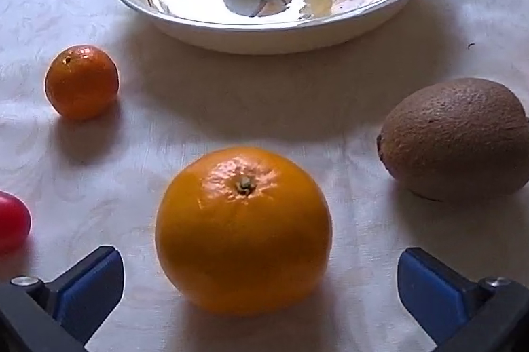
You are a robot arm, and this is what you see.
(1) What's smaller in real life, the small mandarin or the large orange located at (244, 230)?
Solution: The small mandarin
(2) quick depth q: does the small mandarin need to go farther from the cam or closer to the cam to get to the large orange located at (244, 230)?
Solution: Closer
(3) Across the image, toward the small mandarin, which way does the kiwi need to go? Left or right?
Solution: Left
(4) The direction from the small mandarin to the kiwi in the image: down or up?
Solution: Down
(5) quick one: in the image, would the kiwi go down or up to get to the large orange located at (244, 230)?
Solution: Down
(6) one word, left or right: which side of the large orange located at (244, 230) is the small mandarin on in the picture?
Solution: Left
